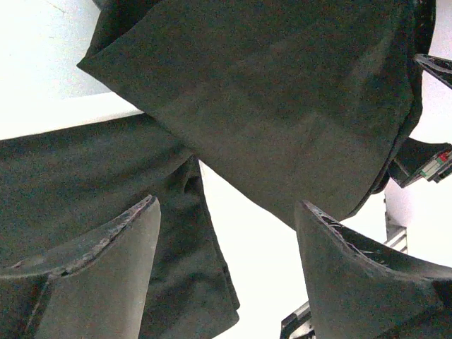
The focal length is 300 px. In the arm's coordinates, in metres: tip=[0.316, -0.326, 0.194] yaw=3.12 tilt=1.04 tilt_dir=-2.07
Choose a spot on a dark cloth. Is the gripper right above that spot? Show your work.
Dark cloth: pixel (25, 191)
Going straight down, the gripper lands at: (143, 192)
Gap right in the picture: about -0.076 m
Gap up in the picture: about 0.005 m
Picture right, in the arm's axes = (cos(yaw), sin(yaw)) = (cos(3.12), sin(3.12)) = (-1.000, 0.022)
Picture up, in the arm's axes = (-sin(yaw), cos(yaw)) = (-0.022, -1.000)
Move = gap right * picture right + gap up * picture up = -0.076 * (-1.000, 0.022) + 0.005 * (-0.022, -1.000) = (0.076, -0.007) m
Target = tip + move = (0.316, -0.326) + (0.076, -0.007) = (0.392, -0.333) m
Distance to move = sqrt(0.076^2 + (-0.007)^2) = 0.076 m
Lined up (within 0.02 m)? 0.076 >= 0.02, so no
